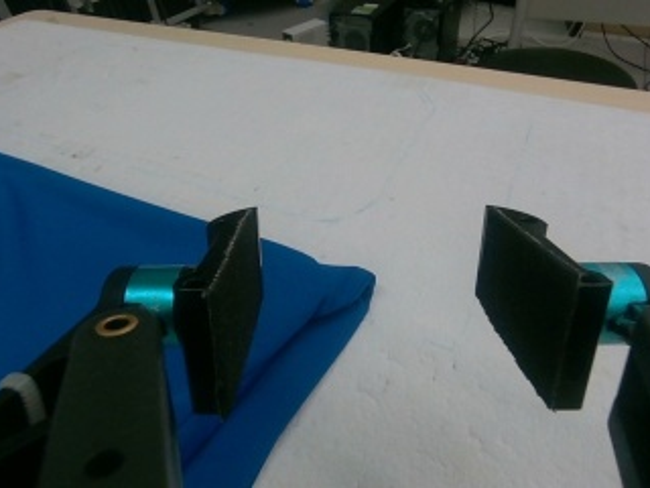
range to the surface at (x=435, y=120) (cm)	32.9
the cloth near (x=19, y=265) depth estimate (cm)	24.3
the surface at (x=466, y=308) distance from viewpoint (cm)	20.8
est. distance the surface at (x=435, y=120) to the cloth near (x=19, y=265) (cm)	28.6
deeper of the surface at (x=311, y=131) and the surface at (x=458, y=179)	surface at (x=311, y=131)
distance from camera to the surface at (x=55, y=320) (cm)	21.5
sensor-to-surface at (x=11, y=204) distance (cm)	28.1
the surface at (x=328, y=458) → the surface at (x=311, y=131) length (cm)	23.4
